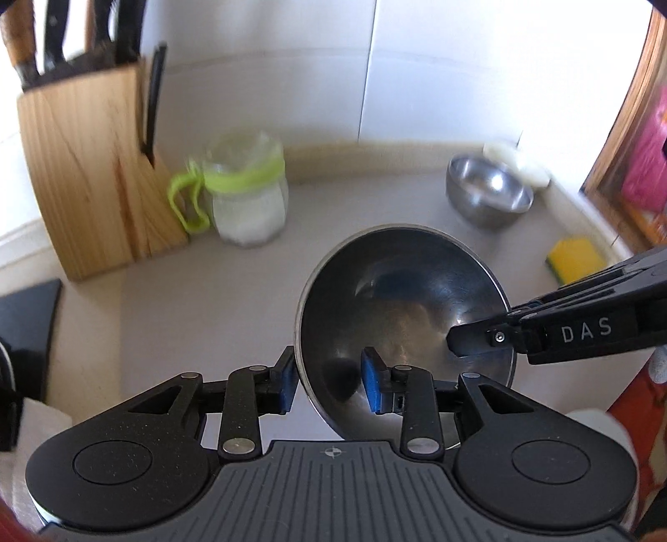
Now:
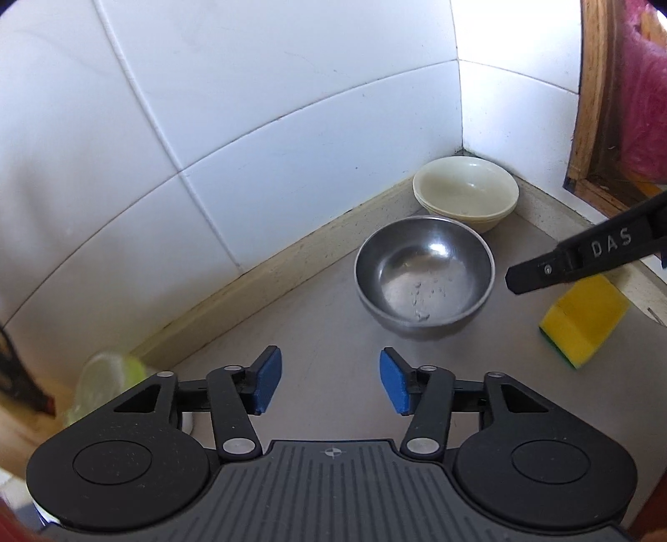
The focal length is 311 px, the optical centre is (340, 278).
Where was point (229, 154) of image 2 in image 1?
[399, 65]
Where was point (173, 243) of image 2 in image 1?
[332, 94]
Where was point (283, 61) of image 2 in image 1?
[453, 35]
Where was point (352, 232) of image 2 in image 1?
[435, 158]
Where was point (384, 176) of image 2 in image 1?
[467, 135]
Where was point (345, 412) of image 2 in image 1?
hidden
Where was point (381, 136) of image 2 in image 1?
[477, 110]
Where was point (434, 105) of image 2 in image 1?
[514, 110]
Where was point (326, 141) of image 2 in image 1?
[449, 93]
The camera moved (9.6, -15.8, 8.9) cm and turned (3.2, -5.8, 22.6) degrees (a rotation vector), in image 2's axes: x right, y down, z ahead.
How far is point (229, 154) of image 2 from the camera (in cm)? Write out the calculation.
Same point in image 1: (399, 65)
Lens distortion: too large to triangulate
Depth by eye: about 24.1 cm
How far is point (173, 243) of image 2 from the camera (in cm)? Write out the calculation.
Same point in image 1: (332, 94)
Lens distortion: too large to triangulate
Depth by eye: about 25.5 cm
